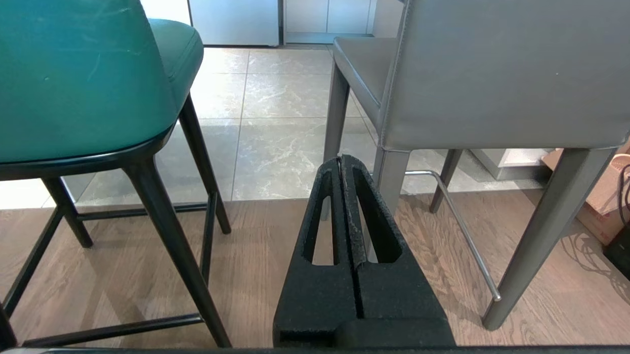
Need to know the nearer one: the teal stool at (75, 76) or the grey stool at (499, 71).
The teal stool.

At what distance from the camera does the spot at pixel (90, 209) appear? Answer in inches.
~42.1 inches.

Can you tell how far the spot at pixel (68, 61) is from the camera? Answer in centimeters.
~30.2 centimeters.

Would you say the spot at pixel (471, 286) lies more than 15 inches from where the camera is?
Yes.

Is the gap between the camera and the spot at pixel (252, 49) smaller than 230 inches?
Yes.

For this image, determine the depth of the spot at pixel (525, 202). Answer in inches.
~47.4 inches.

